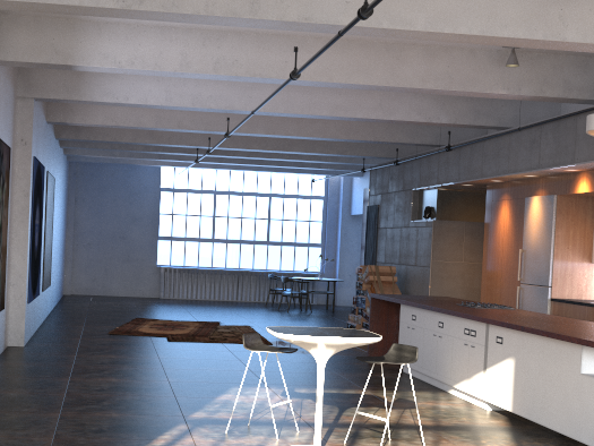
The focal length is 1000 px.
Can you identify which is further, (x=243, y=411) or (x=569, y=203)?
(x=569, y=203)

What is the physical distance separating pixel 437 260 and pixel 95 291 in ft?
40.2

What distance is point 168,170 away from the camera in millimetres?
27220

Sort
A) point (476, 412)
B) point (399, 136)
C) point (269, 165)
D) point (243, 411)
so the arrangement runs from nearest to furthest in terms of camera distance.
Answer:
point (243, 411)
point (476, 412)
point (399, 136)
point (269, 165)

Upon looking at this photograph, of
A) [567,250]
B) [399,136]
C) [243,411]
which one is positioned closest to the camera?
[243,411]

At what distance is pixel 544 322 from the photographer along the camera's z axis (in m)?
9.93

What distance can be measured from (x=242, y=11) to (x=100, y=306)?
598 inches

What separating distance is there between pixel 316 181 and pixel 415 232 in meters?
9.96

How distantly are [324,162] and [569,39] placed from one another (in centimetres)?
1356

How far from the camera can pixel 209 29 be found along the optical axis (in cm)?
1132

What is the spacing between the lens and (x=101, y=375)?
1132cm

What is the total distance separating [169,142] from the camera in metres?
19.8

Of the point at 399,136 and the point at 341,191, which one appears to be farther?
the point at 341,191

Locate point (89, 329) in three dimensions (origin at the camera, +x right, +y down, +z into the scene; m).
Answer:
(-3.51, 1.81, 16.76)

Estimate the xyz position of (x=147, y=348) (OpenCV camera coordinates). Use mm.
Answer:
(-2177, 1822, 14434)

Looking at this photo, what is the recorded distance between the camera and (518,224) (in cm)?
1502

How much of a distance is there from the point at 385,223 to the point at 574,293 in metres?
6.79

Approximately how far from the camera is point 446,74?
11825mm

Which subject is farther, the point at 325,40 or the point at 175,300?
the point at 175,300

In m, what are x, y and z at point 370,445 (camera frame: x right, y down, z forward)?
(0.60, 1.81, 8.12)

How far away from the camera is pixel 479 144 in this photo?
50.6 feet

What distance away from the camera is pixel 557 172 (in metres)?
13.5

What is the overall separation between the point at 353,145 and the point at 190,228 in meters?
8.12
